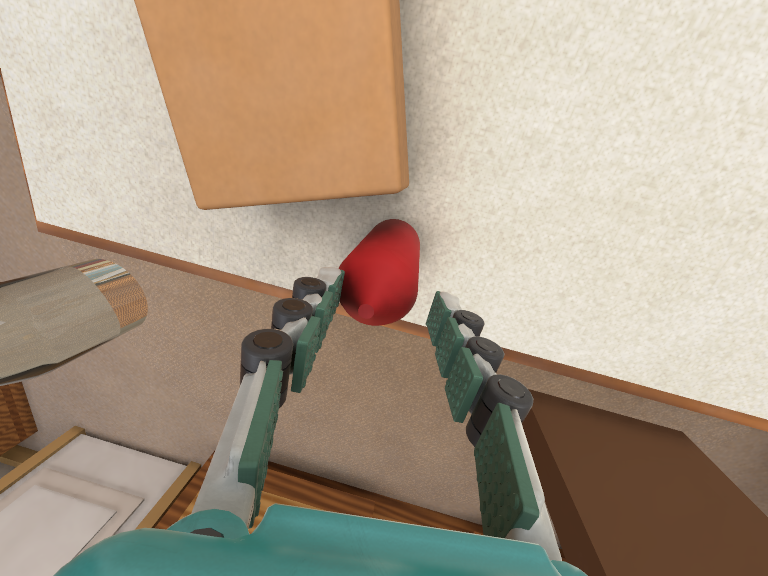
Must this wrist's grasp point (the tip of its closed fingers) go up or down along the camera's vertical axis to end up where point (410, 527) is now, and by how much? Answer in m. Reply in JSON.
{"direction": "down", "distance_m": 0.023}

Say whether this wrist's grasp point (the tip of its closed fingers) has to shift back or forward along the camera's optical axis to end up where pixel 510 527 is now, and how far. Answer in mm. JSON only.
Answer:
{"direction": "back", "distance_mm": 86}

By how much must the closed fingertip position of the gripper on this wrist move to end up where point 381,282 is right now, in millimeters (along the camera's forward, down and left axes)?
(1, -16, 3)

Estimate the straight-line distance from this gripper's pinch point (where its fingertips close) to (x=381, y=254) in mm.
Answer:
33

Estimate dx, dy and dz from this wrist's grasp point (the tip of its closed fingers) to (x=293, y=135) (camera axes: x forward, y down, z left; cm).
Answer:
(2.1, -10.2, 5.4)

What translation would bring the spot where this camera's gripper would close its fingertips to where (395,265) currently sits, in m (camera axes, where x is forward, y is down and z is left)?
(0.008, -0.025, -0.005)

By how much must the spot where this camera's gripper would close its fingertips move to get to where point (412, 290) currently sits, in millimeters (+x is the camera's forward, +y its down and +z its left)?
(14, -12, -15)

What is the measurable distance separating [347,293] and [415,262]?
5.2 cm

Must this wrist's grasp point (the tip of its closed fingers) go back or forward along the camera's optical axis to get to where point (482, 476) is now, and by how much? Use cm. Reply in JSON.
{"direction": "back", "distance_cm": 6.4}

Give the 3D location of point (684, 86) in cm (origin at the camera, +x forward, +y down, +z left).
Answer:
(20.4, -14.2, -21.2)

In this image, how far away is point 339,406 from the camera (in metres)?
1.33

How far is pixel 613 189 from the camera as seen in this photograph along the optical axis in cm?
23.3

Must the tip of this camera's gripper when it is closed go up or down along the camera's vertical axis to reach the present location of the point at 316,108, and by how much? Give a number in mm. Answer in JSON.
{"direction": "up", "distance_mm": 114}

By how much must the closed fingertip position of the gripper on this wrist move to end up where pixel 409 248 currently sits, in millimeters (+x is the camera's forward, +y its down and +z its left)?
(43, -39, -16)

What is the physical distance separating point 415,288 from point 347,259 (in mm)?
42

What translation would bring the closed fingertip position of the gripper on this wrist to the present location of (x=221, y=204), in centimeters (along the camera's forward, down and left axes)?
(4.3, -6.8, 10.9)

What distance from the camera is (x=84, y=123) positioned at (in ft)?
0.90

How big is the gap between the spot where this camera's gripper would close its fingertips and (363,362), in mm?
1115

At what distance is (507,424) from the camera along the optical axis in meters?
0.08

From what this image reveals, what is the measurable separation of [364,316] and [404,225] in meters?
0.13
